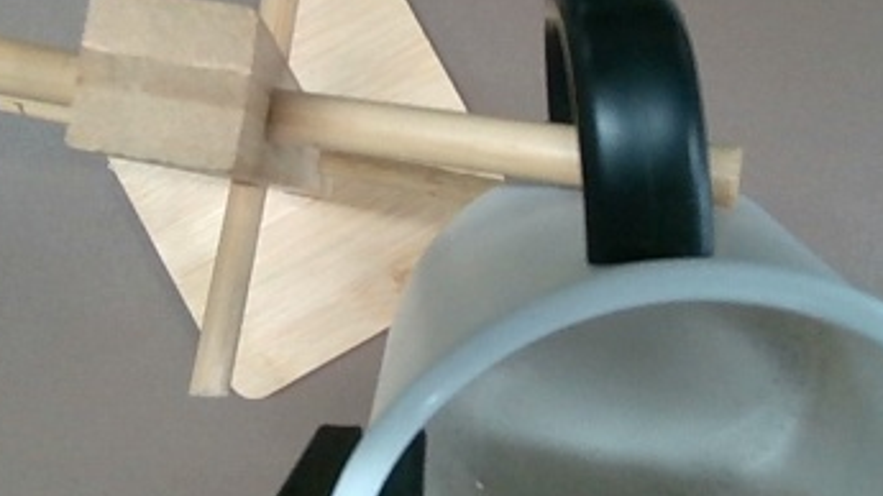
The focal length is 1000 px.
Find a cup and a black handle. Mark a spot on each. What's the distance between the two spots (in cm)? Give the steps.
Cup: pixel (728, 425), depth ~ 18.7 cm
Black handle: pixel (620, 57), depth ~ 11.7 cm
Gap across the image ~ 7.2 cm
Depth gap = 18.7 - 11.7 = 7.0 cm
Distance = sqrt(gap across the image**2 + depth gap**2) = sqrt(7.2**2 + 7.0**2) = 10.0 cm
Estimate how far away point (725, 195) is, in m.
0.148
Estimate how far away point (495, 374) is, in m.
0.193
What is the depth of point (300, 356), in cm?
46.9
